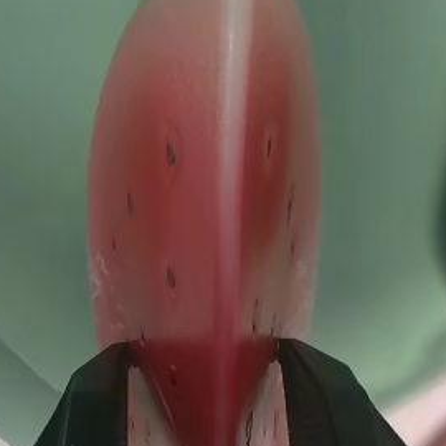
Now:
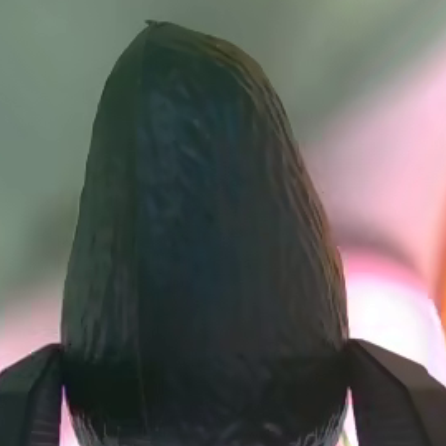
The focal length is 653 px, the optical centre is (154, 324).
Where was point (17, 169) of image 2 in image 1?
[409, 293]
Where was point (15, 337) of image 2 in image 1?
hidden
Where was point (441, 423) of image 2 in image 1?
on the gripper
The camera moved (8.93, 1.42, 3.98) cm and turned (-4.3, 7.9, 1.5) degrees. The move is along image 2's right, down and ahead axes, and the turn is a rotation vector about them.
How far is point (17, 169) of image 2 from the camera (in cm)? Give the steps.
Match in image 1: (409, 293)
Lens distortion: small
With the camera's turn undone = (409, 293) rotated by (4.3, -7.9, -1.5) degrees = (310, 241)
Disparity in x = 310 - 17 = 293 px
Pixels from centre = 310 - 154 = 156 px
Depth = (focal length * move right - pixels from centre * move ahead) / disparity = (653 * 8.93 - 156 * 3.98) / 293 = (5831.29 - 620.88) / 293 = 5210.41 / 293 = 17.8 cm
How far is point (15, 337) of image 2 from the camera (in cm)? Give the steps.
Match in image 1: hidden, so can't triangulate
Depth by eye: about 20.2 cm
